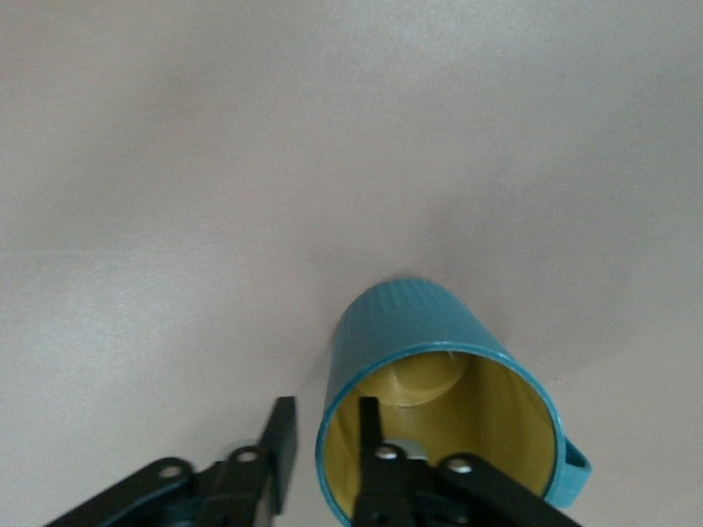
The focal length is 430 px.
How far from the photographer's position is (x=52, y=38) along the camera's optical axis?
19.9 cm

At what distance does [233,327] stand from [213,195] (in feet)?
0.230

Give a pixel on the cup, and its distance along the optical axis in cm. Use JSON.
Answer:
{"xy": [439, 407], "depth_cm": 21.7}

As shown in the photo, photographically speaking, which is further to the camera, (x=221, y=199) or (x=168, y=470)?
(x=221, y=199)

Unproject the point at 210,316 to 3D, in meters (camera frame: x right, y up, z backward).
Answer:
(-0.077, -0.028, -0.227)

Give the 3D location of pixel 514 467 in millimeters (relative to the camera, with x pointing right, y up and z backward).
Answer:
(63, -79, -165)

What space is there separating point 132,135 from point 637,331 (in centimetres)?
28.0

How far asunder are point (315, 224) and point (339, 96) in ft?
0.206

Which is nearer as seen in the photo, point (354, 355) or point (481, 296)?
point (354, 355)

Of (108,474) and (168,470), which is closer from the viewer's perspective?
(168,470)

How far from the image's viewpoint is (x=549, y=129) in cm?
20.6

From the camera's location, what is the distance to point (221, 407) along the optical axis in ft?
0.784

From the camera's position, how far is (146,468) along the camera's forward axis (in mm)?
111

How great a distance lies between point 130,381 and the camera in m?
0.236

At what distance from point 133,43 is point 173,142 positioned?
0.048 m

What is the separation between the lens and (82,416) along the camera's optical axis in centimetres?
24.0

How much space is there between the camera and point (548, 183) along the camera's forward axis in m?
0.211

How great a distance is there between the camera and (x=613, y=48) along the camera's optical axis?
20.0 cm
